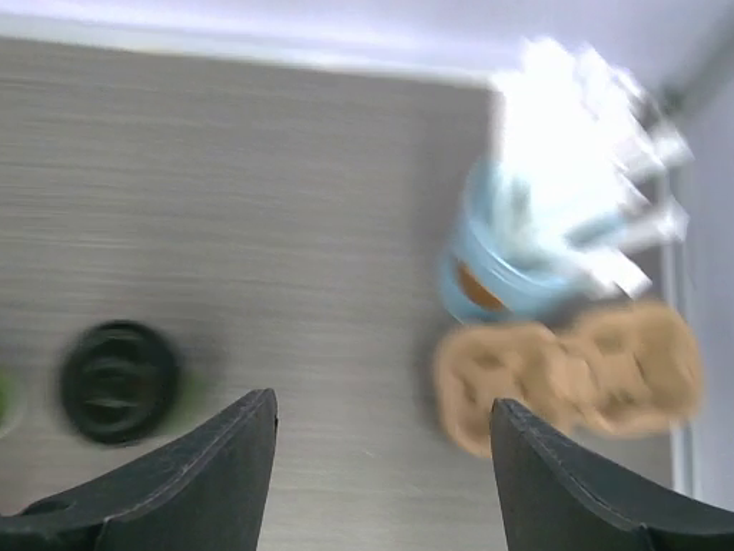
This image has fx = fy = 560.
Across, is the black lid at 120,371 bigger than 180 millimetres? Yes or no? No.
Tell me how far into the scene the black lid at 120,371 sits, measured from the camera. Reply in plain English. Relative to the camera, the black lid at 120,371 sits at a depth of 0.375 metres.
